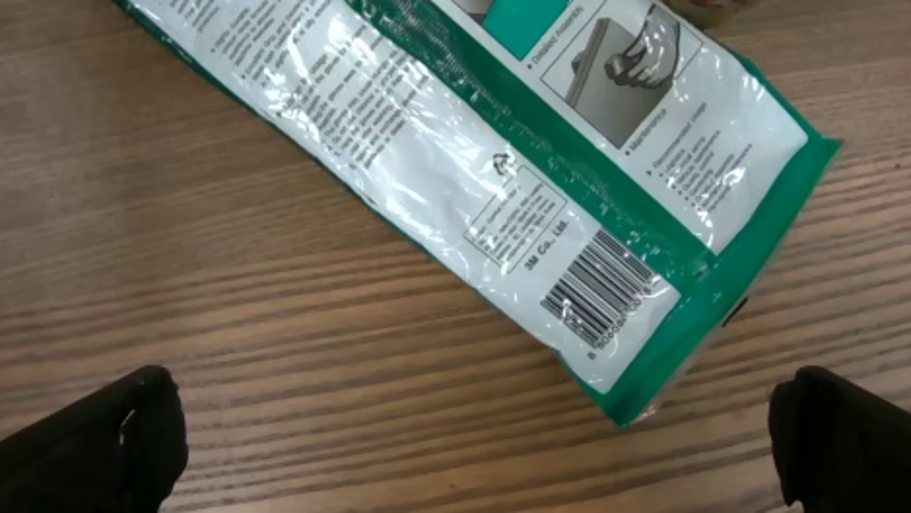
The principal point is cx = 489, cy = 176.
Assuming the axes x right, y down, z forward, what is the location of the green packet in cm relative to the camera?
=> [3.2, -0.8, 22.4]
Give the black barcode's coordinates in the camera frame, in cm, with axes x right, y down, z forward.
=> [4.1, 4.2, 23.1]
